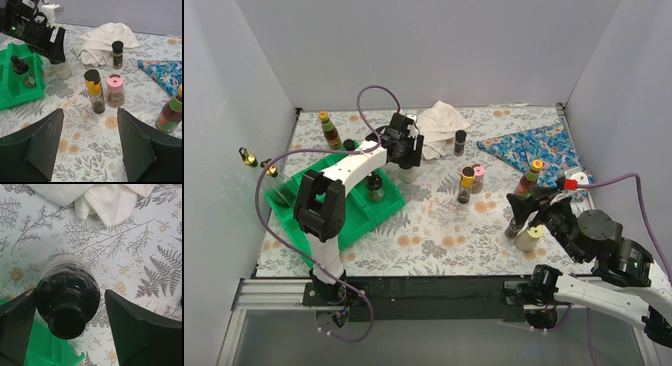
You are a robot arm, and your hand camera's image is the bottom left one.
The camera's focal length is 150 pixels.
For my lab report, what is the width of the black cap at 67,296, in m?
Close to 0.022 m.
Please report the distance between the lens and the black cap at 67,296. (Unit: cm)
About 10.9 cm.
